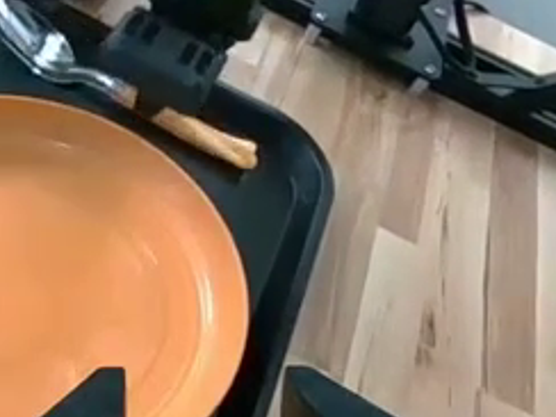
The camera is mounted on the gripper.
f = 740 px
From the viewpoint, the surface at column 532, row 83 is farther than the surface at column 203, row 404 by approximately 0.350 metres.
The estimated distance from the surface at column 532, row 83 to the surface at column 17, row 128 is 0.474 metres.
In this image, the depth of the surface at column 454, row 399 is roughly 0.494 metres.
The camera's distance to the surface at column 468, row 397 comes out to 0.500 metres.
